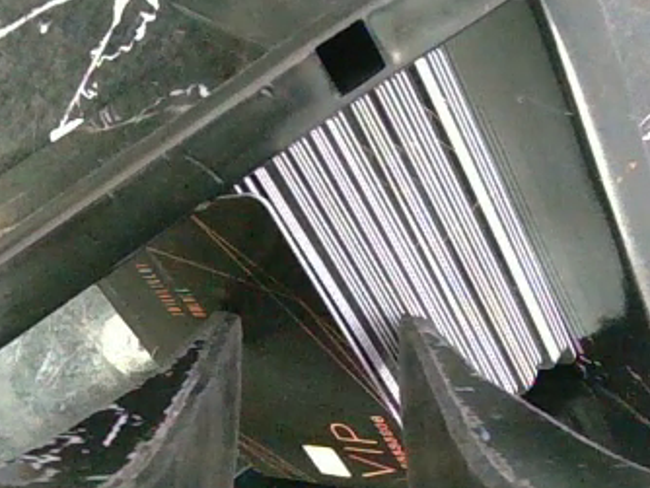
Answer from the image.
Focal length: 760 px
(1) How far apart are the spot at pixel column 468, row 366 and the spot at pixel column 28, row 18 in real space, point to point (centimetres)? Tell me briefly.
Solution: About 10.6 cm apart.
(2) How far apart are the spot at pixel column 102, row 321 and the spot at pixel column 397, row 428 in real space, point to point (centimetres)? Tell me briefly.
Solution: About 7.4 cm apart.
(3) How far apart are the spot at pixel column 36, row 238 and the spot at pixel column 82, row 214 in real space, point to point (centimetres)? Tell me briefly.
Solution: About 0.6 cm apart.
